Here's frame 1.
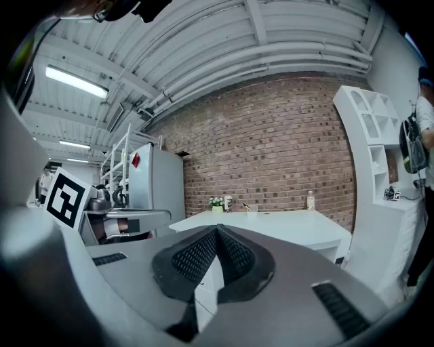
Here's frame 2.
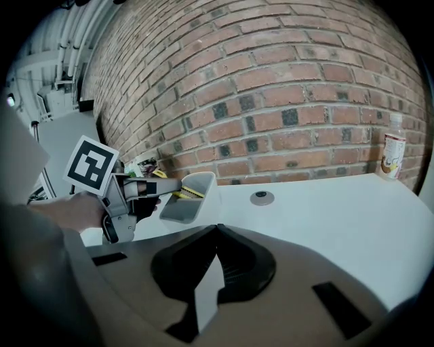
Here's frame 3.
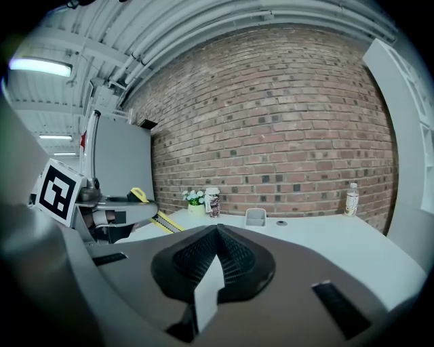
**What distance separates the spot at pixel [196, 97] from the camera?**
69.3 centimeters

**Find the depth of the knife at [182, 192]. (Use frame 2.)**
21.3 centimeters

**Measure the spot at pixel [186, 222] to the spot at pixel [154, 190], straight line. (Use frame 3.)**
62.1 centimeters

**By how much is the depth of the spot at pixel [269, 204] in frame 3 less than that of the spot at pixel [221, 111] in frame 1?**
71.1 centimeters

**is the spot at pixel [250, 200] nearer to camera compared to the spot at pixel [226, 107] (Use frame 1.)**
Yes

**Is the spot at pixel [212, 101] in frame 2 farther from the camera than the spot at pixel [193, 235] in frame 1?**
Yes

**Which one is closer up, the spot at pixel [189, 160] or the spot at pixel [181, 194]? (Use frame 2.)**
The spot at pixel [181, 194]

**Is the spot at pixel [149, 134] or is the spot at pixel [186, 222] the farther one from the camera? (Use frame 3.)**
The spot at pixel [149, 134]

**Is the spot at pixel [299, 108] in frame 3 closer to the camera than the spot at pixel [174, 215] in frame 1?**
Yes

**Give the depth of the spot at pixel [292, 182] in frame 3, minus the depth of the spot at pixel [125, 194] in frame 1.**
-52.0 centimeters

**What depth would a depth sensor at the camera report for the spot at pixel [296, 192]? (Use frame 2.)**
20.7 centimeters

